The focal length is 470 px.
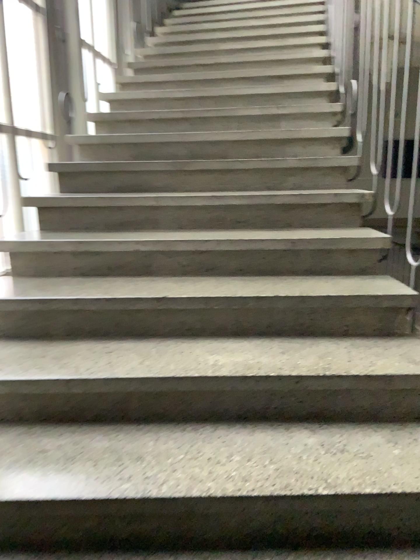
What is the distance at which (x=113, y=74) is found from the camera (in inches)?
141

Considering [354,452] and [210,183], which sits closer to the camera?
[354,452]

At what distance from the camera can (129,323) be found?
1.68 metres

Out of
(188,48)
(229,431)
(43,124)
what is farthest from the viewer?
(188,48)

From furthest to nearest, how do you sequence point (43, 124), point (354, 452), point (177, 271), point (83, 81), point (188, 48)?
point (188, 48), point (83, 81), point (43, 124), point (177, 271), point (354, 452)

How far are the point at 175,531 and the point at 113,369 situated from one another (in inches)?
18.9

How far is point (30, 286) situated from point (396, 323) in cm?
137

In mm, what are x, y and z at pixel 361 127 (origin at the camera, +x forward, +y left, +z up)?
(2348, -763, 739)

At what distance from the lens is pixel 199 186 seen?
7.53 ft

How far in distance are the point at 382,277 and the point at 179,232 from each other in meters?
0.89

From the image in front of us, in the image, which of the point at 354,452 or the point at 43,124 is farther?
the point at 43,124

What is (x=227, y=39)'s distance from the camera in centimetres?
415

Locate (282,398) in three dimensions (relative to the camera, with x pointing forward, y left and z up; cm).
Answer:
(139, -22, -37)

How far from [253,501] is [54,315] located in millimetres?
973

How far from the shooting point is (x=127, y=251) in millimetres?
1915

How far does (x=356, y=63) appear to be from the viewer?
2.43 m

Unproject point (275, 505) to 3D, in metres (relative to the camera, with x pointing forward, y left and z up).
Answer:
(1.09, -0.16, -0.54)

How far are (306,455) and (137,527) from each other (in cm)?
46

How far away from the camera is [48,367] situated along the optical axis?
4.67 ft

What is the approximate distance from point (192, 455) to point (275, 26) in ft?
13.8

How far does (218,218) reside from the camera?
2.15 metres

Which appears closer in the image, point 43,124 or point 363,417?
point 363,417

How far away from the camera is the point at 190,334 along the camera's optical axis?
1.67 meters
